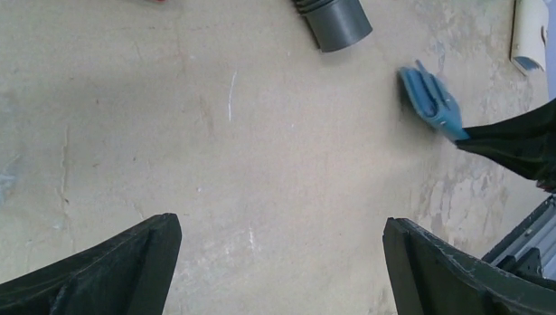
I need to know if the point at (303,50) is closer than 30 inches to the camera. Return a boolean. True
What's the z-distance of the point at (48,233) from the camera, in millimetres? 215 millimetres
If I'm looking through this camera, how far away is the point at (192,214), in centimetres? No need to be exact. 26 centimetres
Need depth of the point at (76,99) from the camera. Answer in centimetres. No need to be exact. 22 centimetres
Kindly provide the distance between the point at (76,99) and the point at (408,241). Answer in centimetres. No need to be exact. 19 centimetres
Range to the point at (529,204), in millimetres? 608 millimetres
